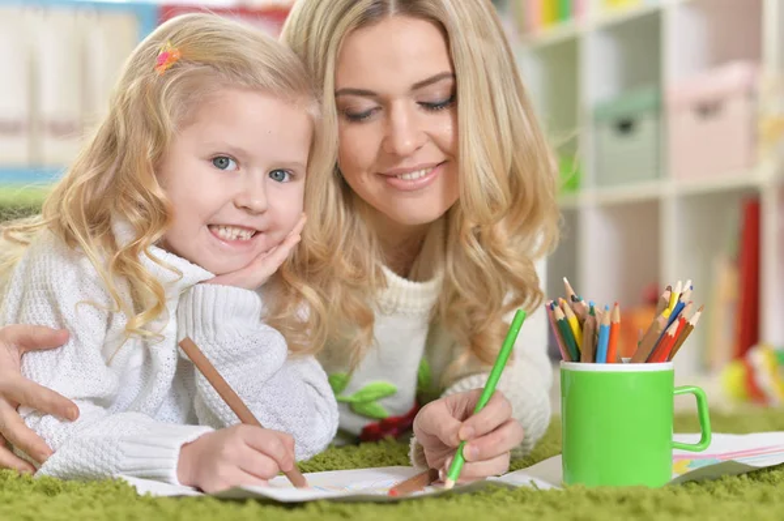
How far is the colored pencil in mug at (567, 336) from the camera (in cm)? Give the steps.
Edge pixels: (554, 304), (577, 361)
Actual size across the line of sight ≈ 4.8 cm
Apparent size = √((577 − 554)² + (361 − 304)²) = 61 px
Focal length ≈ 1710 px
Depth = focal length × actual size / apparent size = 1710 × 4.8 / 61 = 134.6 cm
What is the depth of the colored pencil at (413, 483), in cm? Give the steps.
Edge pixels: (389, 496), (437, 472)
Actual size across the line of sight ≈ 4.4 cm
Apparent size = √((437 − 389)² + (496 − 472)²) = 54 px
Depth = focal length × actual size / apparent size = 1710 × 4.4 / 54 = 139.3 cm
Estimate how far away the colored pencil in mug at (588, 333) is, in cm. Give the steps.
Edge pixels: (589, 312), (586, 362)
Actual size across the line of sight ≈ 3.9 cm
Apparent size = √((589 − 586)² + (362 − 312)²) = 50 px
Depth = focal length × actual size / apparent size = 1710 × 3.9 / 50 = 133.4 cm
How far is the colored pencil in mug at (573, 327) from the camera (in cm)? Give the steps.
Edge pixels: (558, 297), (581, 347)
Actual size across the line of sight ≈ 4.3 cm
Apparent size = √((581 − 558)² + (347 − 297)²) = 55 px
Depth = focal length × actual size / apparent size = 1710 × 4.3 / 55 = 133.7 cm
